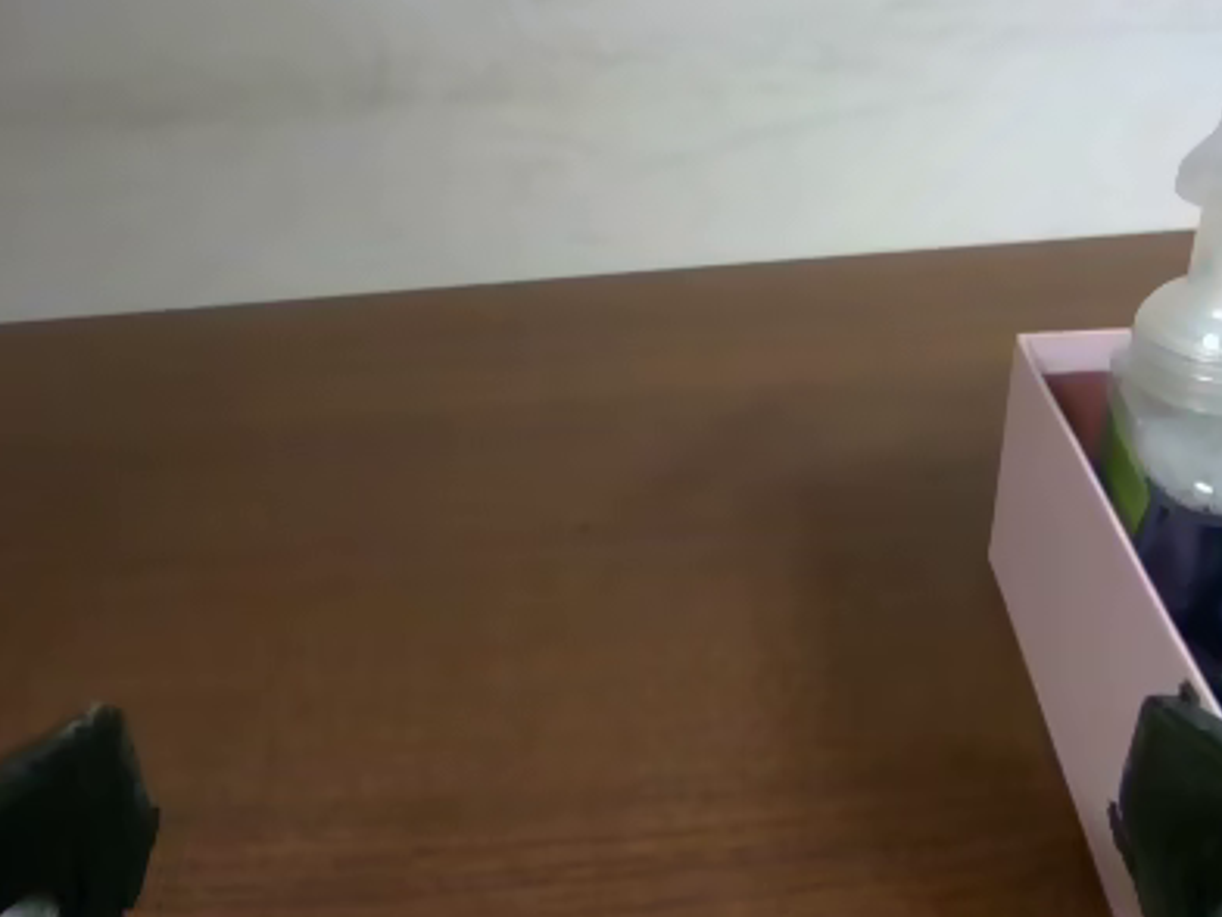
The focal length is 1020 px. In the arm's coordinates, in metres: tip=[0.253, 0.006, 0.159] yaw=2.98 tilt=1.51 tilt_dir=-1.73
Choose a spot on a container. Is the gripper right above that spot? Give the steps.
Container: at (1061, 569)
Where the gripper would land: below the picture
Error right in the picture ≈ 0.112 m
Error up in the picture ≈ 0.163 m
Picture right, in the arm's axes = (cos(yaw), sin(yaw)) = (cos(2.98), sin(2.98)) = (-0.987, 0.161)
Picture up, in the arm's axes = (-sin(yaw), cos(yaw)) = (-0.161, -0.987)
Move = error right × picture right + error up × picture up = 0.112 × (-0.987, 0.161) + 0.163 × (-0.161, -0.987) = (-0.137, -0.143) m
New position = tip + move = (0.253, 0.006) + (-0.137, -0.143) = (0.116, -0.137) m
Length of the move = √((-0.137)² + (-0.143)²) = 0.198 m
Lined up (within 0.02 m)? 0.198 ≥ 0.02, so no
